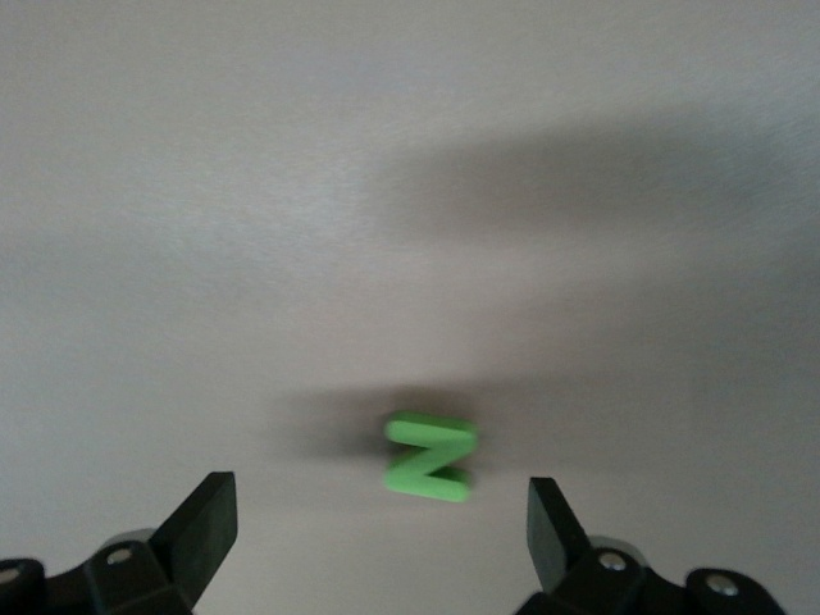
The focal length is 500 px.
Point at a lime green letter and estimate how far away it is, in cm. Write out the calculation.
Location: (429, 458)
Edges: (421, 496), (433, 416)
Size in the image = sqrt((433 - 421)^2 + (496 - 416)^2) = 81 px
Real size ≈ 3.1 cm
Distance = focal length * real size / size in the image = 500 * 3.1 / 81 = 19.1 cm
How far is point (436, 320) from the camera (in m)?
0.18
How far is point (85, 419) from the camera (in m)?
0.21
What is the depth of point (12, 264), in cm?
19.7
